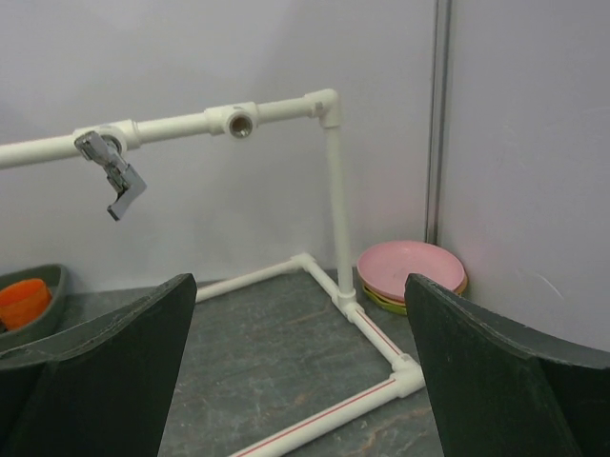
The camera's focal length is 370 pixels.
Find the depth of the point at <400, 181>. Measure in inches. Format: JSON
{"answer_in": 30.8}
Depth to the point at <426, 310>, please. Measure in inches. Format: JSON
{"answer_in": 4.9}
How distant is the point at <546, 27> from the point at <145, 268>, in inches? Format: JSON
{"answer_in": 33.0}
From the camera, how far is the point at <254, 106>, in inches? Format: JSON
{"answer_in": 18.1}
Find the depth of the point at <19, 50>. Measure in inches. Format: JSON
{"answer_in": 25.7}
How far back from the lens is the point at <145, 268>, in inches? Format: JSON
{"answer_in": 33.7}
